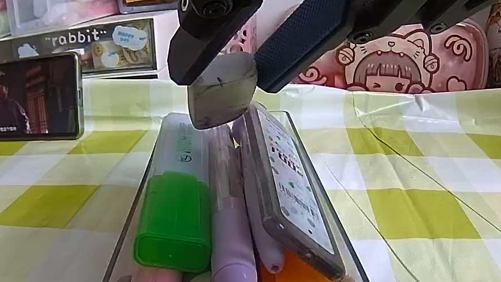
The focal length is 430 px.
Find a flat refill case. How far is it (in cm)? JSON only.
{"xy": [291, 187], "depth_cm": 12.8}
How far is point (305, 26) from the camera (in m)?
0.13
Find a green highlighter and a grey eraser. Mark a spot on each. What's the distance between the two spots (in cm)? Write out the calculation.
Green highlighter: pixel (177, 221), depth: about 12.3 cm
Grey eraser: pixel (221, 90), depth: about 14.3 cm
Gap across the image: about 4.5 cm
Depth gap = 14.3 - 12.3 = 2.0 cm
Total distance = sqrt(gap across the image^2 + depth gap^2) = sqrt(4.5^2 + 2.0^2) = 4.9 cm
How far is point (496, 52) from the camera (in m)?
0.40
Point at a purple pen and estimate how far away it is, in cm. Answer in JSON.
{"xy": [231, 238], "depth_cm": 11.9}
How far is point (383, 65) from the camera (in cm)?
37.9
